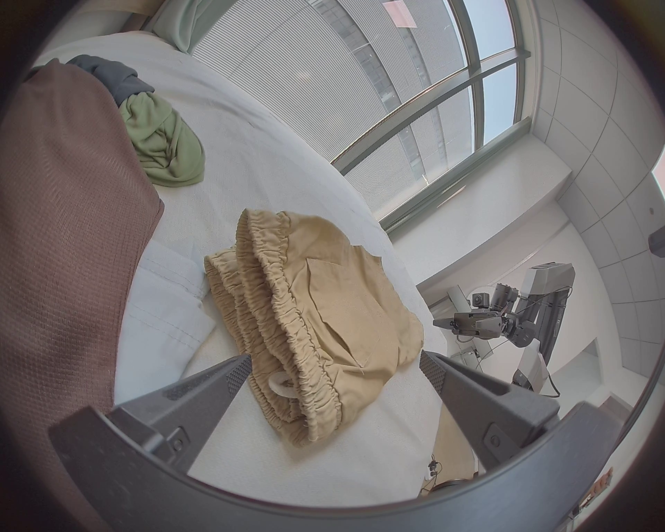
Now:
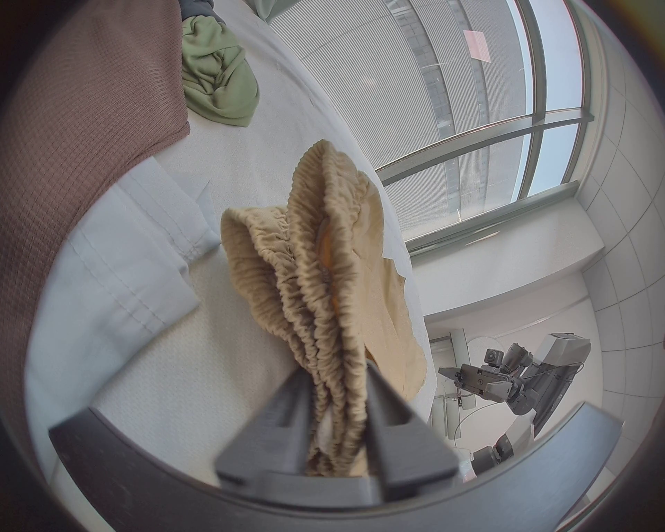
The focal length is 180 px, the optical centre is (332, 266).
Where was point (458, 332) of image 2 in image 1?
[455, 289]
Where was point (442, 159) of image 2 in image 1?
[395, 131]
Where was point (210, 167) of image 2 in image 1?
[189, 227]
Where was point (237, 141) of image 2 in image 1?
[199, 196]
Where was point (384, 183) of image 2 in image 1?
[344, 171]
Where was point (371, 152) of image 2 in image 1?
[324, 145]
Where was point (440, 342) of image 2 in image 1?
[441, 304]
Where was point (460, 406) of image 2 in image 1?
[478, 357]
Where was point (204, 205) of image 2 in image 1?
[196, 258]
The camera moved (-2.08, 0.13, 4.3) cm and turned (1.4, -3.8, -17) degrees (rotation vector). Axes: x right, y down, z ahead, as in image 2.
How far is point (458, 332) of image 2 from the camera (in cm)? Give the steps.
Match in image 1: (455, 289)
Lens distortion: too large to triangulate
Depth by eye ≈ 191.4 cm
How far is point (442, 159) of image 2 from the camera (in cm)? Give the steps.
Match in image 1: (395, 131)
Lens distortion: too large to triangulate
Depth by eye ≈ 111.5 cm
